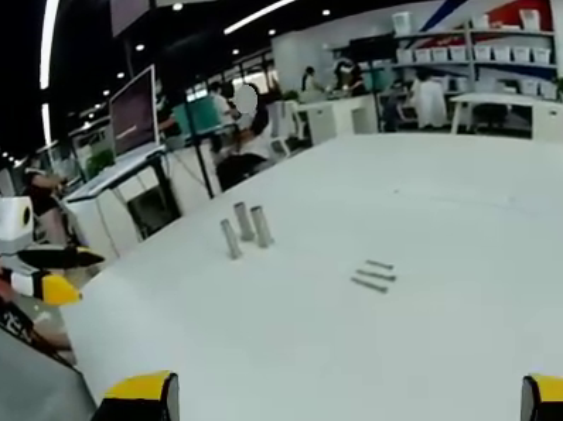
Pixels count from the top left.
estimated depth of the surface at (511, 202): 15.9 inches
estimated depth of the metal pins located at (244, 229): 20.1 inches
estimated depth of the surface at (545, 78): 119.5 inches
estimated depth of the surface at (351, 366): 9.0 inches
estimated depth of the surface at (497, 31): 130.1 inches
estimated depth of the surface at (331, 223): 19.5 inches
